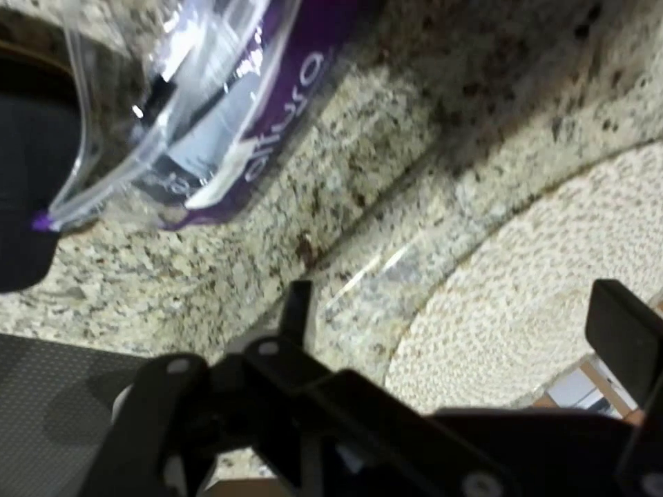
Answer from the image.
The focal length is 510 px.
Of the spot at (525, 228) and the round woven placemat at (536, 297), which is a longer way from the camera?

The round woven placemat at (536, 297)

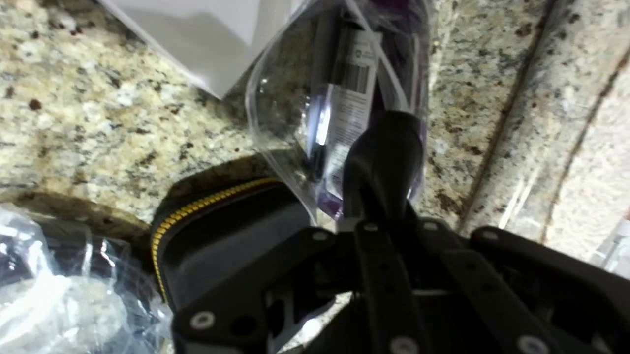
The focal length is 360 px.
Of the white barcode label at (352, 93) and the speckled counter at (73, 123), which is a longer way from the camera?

The white barcode label

